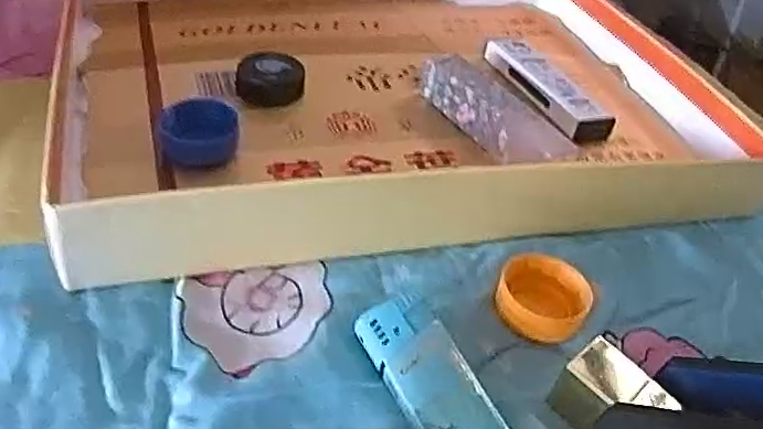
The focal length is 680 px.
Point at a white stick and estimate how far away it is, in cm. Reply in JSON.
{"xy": [549, 88], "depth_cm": 29.5}
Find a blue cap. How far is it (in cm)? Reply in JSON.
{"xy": [200, 129], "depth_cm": 24.9}
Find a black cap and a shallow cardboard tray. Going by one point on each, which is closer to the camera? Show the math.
Black cap: at (271, 79), depth ≈ 27.3 cm
Shallow cardboard tray: at (400, 232), depth ≈ 21.9 cm
Comparison: 21.9 < 27.3
Answer: shallow cardboard tray
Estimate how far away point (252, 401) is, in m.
0.179
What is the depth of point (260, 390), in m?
0.182
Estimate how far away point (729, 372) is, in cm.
15.8
